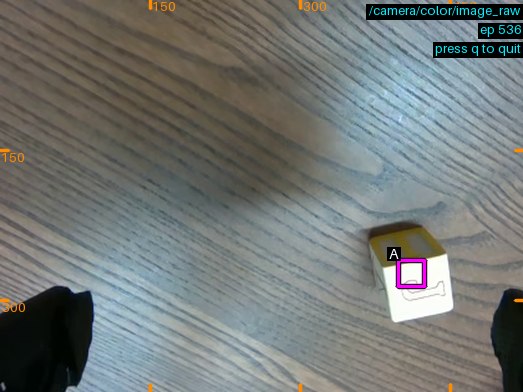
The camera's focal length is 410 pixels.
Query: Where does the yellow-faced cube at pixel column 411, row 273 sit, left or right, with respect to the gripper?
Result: right
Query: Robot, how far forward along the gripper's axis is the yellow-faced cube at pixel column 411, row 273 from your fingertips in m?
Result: 0.072 m
